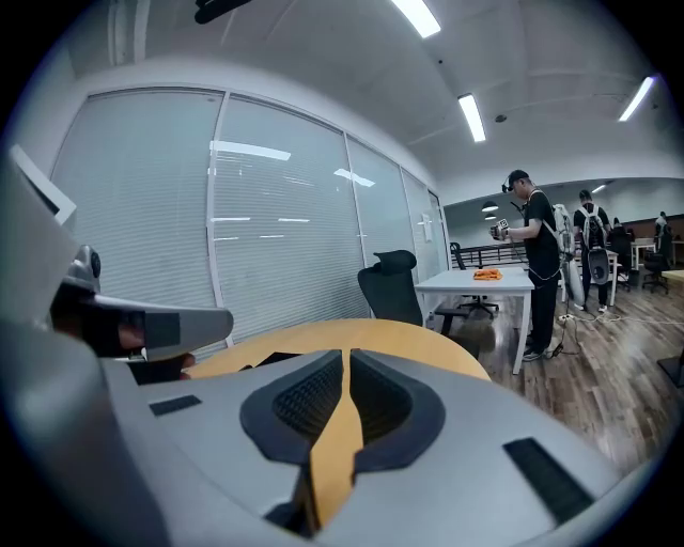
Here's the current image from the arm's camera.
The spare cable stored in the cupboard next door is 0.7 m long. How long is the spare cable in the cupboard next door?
The spare cable is 0.7 m long.
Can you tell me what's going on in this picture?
A gripper is held over a wooden-topped table in an office-like room, while people wearing backpack-style gear stand in the background near desks and chairs.
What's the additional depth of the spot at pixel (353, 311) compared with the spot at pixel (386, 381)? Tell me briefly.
Roughly 1.22 m.
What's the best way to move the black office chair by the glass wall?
Hold the backrest and move it gently
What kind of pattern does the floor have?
Wood-look planks
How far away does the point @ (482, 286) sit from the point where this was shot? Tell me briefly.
The depth is 1.02 m.
